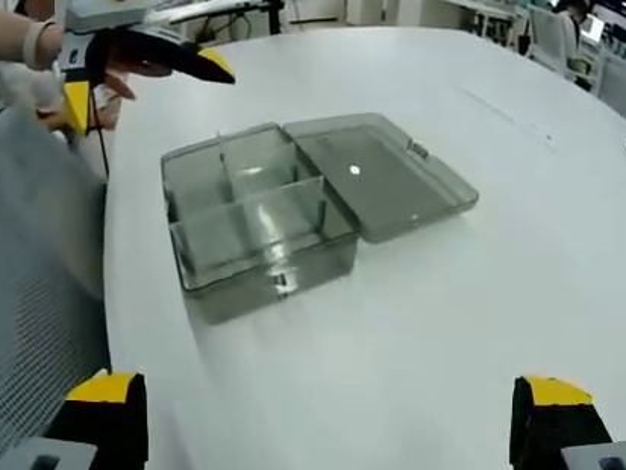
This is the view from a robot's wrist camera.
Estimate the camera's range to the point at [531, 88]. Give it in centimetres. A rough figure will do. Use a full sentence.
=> Measured from the camera, the point at [531, 88] is 55 centimetres away.
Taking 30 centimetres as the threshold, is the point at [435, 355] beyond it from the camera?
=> No.
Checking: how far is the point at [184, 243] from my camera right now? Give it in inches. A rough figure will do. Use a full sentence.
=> The distance from the camera to the point at [184, 243] is 8 inches.
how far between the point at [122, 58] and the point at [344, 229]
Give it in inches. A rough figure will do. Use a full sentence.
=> In the real scene, the point at [122, 58] and the point at [344, 229] are separated by 11 inches, point to point.
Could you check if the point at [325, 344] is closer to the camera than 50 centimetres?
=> Yes.
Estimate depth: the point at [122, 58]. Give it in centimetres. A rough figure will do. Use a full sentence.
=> The estimated depth of the point at [122, 58] from the camera is 24 centimetres.
